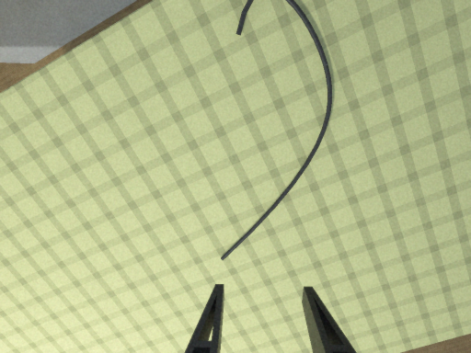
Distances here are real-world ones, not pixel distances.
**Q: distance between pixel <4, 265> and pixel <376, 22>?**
around 675 mm

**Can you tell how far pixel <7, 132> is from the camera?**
around 404 mm

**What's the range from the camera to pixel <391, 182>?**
around 406 mm

